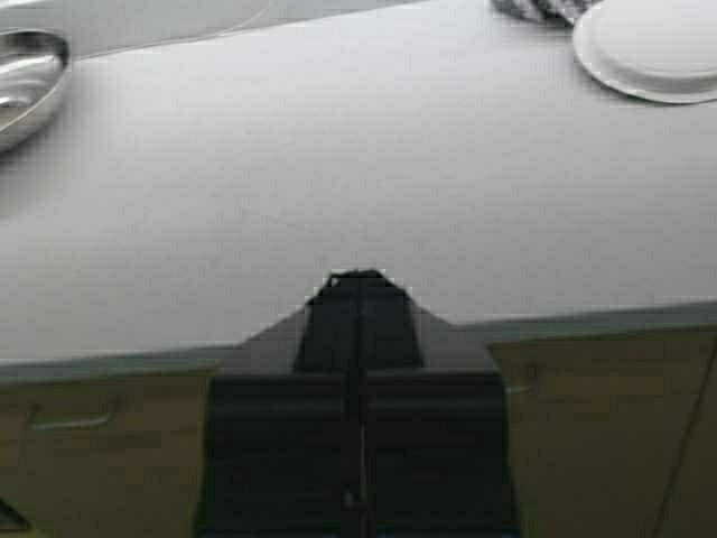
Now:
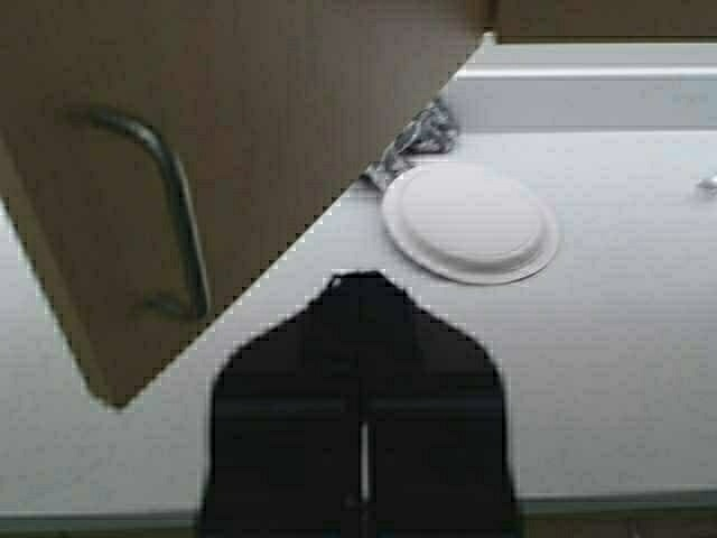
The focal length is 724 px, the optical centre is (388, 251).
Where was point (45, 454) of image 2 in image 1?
[250, 270]
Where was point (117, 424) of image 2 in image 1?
[311, 242]
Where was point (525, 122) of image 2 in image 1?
out of view
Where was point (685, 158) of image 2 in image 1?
out of view
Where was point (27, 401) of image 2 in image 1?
[228, 231]
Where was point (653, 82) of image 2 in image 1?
out of view
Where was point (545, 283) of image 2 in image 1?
out of view
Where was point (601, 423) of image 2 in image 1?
out of view
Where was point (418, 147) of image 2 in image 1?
out of view
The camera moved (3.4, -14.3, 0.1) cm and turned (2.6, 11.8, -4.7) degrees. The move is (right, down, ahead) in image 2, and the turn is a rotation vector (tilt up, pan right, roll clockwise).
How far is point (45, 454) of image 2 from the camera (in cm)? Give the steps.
Match in image 1: (250, 270)
Lens distortion: small
With the camera's turn undone = (250, 270) rotated by (-2.6, -11.8, 4.7) degrees = (84, 287)
Parallax in y = 287 − 454 = -167 px
Pixels from centre = 287 − 251 = 36 px
Depth = (focal length × move down − pixels from centre × move ahead) / parallax = (724 × (-14.3) − 36 × 0.1) / (-167) = (-10353.2 − 3.6) / (-167) = -10356.8 / (-167) = 62.0 cm
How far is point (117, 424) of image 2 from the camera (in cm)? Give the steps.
Match in image 1: (311, 242)
Lens distortion: small
With the camera's turn undone = (311, 242) rotated by (-2.6, -11.8, 4.7) degrees = (154, 262)
Parallax in y = 262 − 424 = -162 px
Pixels from centre = 262 − 251 = 11 px
Depth = (focal length × move down − pixels from centre × move ahead) / parallax = (724 × (-14.3) − 11 × 0.1) / (-162) = (-10353.2 − 1.1) / (-162) = -10354.3 / (-162) = 63.9 cm
